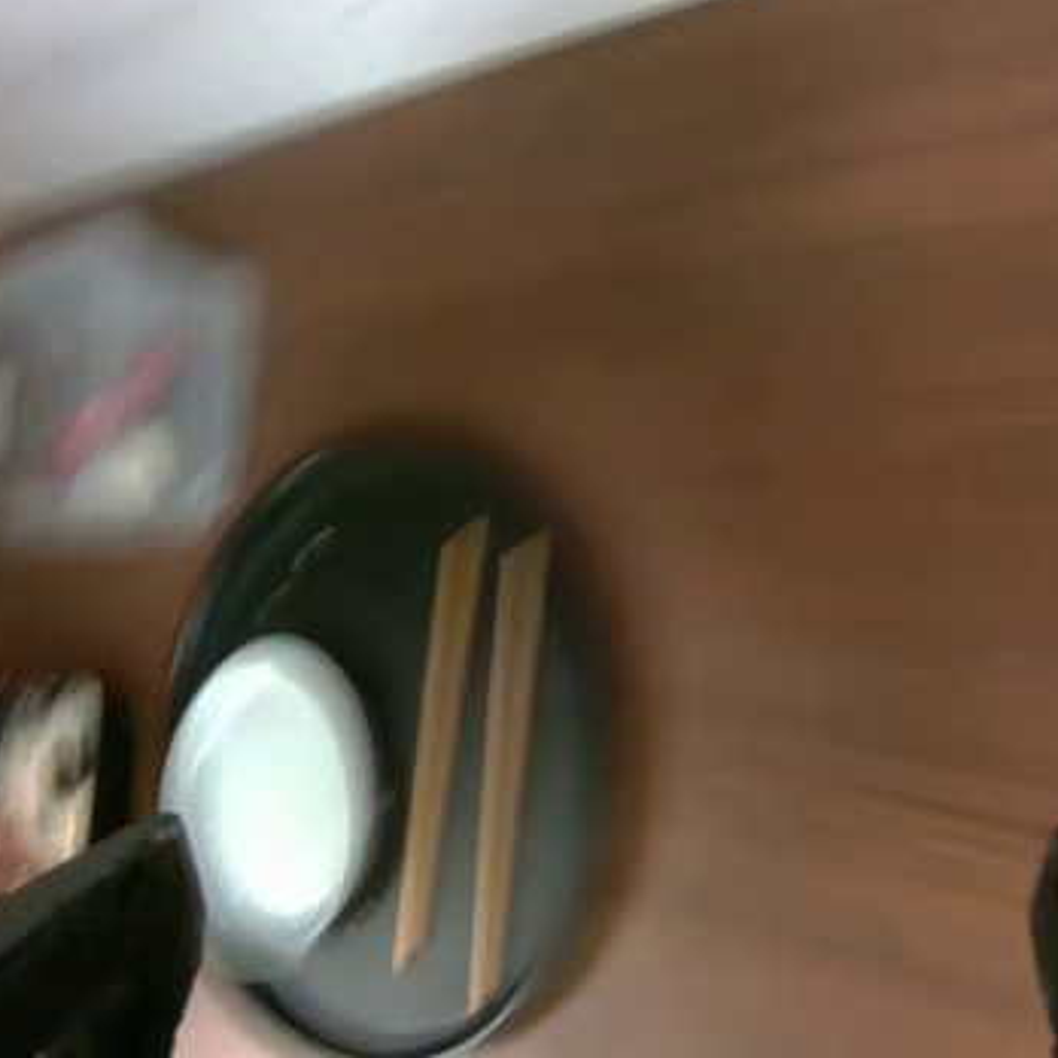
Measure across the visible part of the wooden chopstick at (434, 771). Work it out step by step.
Real size ≈ 24.2 cm
Edges: (411, 957), (466, 526)
Size in pixels = √((466 − 411)² + (957 − 526)²) = 434 px
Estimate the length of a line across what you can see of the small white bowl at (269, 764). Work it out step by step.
Real size ≈ 18.5 cm
Edges: (228, 662), (322, 928)
Size in pixels = √((322 − 228)² + (928 − 662)²) = 282 px
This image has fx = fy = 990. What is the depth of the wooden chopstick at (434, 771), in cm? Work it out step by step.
Depth = focal length × real size ÷ size in pixels = 990 × 24.2 ÷ 434 = 55.2 cm
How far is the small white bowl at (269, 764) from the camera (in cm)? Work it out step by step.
Depth = focal length × real size ÷ size in pixels = 990 × 18.5 ÷ 282 = 64.9 cm
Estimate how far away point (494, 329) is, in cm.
59.1
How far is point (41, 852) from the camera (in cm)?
74.7
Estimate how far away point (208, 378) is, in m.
0.736
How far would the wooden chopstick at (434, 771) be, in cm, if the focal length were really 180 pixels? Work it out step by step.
Depth = focal length × real size ÷ size in pixels = 180 × 24.2 ÷ 434 = 10.0 cm
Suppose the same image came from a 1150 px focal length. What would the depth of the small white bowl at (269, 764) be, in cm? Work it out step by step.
Depth = focal length × real size ÷ size in pixels = 1150 × 18.5 ÷ 282 = 75.4 cm
